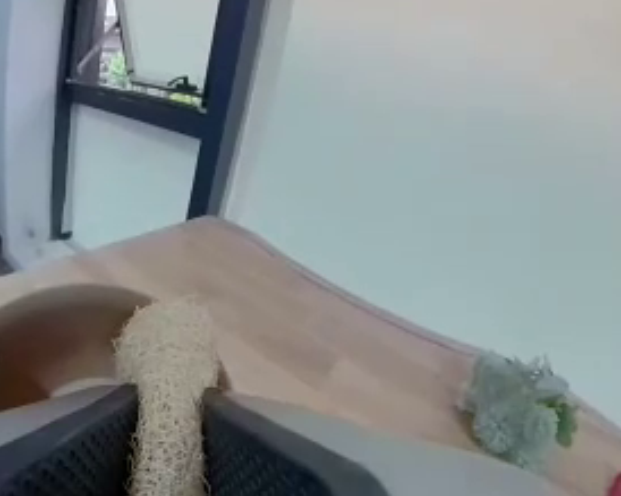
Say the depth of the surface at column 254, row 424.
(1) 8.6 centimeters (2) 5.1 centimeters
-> (1)
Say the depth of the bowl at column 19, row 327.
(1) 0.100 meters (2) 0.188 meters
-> (1)
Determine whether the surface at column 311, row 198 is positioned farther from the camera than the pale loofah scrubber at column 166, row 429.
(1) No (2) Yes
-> (2)
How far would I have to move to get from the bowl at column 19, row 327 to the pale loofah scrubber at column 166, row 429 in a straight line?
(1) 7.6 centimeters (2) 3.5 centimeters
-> (1)
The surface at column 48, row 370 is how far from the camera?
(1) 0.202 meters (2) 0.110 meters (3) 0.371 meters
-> (2)
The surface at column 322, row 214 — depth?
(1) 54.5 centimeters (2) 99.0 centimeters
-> (2)
